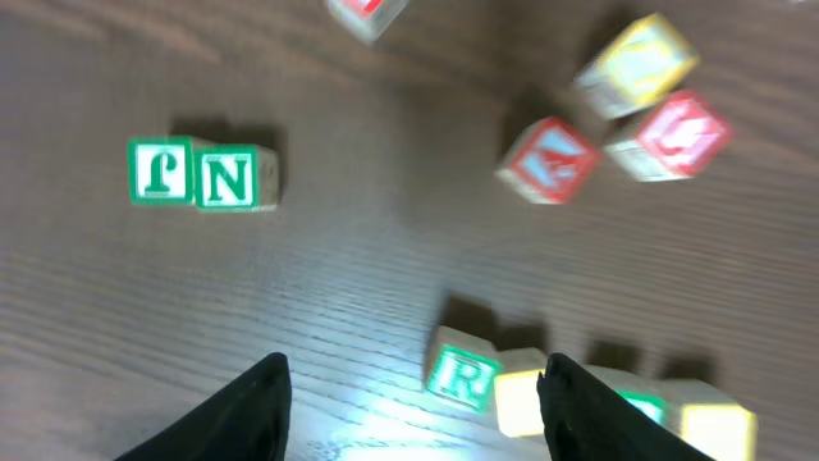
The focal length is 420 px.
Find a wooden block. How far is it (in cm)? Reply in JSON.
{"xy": [646, 62], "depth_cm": 18.6}
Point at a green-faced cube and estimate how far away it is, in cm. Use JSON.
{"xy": [160, 158], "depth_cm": 19.0}
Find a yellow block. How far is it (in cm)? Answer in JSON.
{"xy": [718, 427], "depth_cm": 19.9}
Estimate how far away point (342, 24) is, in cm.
21.5
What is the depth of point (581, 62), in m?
0.216
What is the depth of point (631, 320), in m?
0.226
